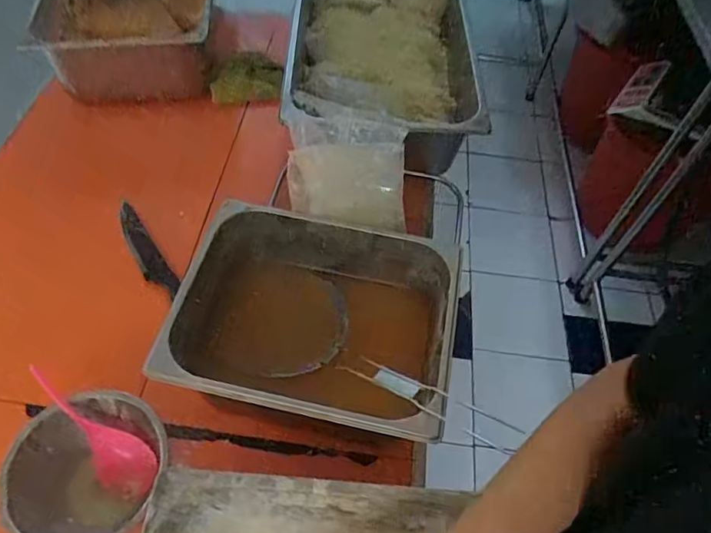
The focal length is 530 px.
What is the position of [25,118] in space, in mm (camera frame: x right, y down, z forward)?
(-662, -297, 1041)

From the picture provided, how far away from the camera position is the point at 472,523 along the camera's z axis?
42.8 cm

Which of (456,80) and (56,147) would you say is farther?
(56,147)

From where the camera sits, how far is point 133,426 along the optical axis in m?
0.63

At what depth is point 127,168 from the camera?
1123 mm

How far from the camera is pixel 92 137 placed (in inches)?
41.54

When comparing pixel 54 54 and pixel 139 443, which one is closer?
pixel 139 443

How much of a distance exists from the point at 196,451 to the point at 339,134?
1.454 ft

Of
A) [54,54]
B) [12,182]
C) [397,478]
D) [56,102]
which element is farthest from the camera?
[56,102]

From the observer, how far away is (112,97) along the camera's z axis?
0.97 m

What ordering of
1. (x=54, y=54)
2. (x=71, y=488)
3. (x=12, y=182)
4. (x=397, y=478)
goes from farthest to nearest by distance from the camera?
(x=54, y=54) → (x=12, y=182) → (x=397, y=478) → (x=71, y=488)

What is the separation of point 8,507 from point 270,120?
29.28 inches

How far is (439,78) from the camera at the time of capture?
1052 millimetres

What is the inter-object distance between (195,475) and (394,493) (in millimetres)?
189

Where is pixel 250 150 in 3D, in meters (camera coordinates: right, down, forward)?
(-0.213, -0.236, 1.064)

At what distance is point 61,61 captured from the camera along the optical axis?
3.045ft

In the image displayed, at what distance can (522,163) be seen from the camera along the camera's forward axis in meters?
0.86

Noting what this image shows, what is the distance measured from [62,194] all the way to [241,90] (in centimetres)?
36.8

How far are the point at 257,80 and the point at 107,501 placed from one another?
0.72 meters

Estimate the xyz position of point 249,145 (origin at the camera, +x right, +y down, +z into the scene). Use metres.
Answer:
(-0.214, -0.243, 1.057)

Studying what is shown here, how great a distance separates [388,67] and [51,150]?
710 mm

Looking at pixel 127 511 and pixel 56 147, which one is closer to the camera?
pixel 127 511

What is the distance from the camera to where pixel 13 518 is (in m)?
0.54
